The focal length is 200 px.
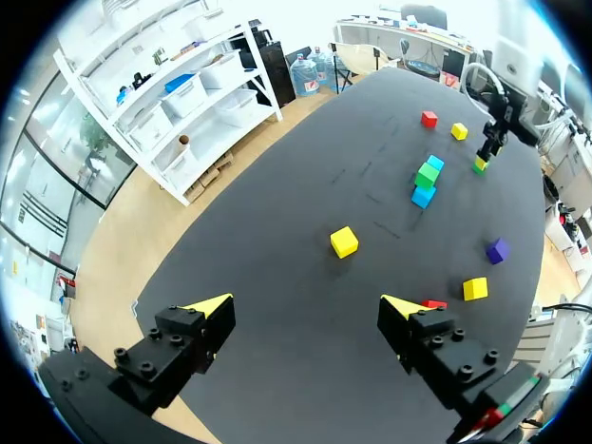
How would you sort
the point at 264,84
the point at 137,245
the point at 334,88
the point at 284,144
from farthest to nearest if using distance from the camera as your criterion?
the point at 334,88 > the point at 137,245 > the point at 264,84 > the point at 284,144

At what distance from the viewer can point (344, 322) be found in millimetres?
250

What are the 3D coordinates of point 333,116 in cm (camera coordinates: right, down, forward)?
(9.0, -26.6, 44.8)

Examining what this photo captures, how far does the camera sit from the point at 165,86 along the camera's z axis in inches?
38.75

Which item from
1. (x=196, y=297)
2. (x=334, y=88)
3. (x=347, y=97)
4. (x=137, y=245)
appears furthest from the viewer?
(x=334, y=88)

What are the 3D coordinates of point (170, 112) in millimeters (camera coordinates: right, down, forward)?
(-894, -768, 1051)

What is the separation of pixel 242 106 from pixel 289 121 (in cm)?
46.7

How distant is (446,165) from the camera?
1.038 ft

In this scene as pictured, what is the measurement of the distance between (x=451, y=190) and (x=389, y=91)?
38.2cm

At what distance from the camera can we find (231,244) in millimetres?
349

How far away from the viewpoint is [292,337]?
257 millimetres

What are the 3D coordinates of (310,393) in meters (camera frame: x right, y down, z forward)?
(0.017, 0.248, 0.210)

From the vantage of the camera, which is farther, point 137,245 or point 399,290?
point 137,245

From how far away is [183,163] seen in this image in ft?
4.207

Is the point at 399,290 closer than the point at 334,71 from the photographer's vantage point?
Yes

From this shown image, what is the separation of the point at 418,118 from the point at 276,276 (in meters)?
0.500

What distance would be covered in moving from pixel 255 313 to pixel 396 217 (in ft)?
0.901

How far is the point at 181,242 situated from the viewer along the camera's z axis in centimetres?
38.1

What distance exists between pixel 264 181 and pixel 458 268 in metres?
0.392

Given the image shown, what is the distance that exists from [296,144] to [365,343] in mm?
409

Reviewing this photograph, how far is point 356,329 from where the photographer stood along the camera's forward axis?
24.1cm

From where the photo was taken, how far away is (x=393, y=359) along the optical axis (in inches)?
8.11

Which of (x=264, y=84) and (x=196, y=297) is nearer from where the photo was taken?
(x=196, y=297)
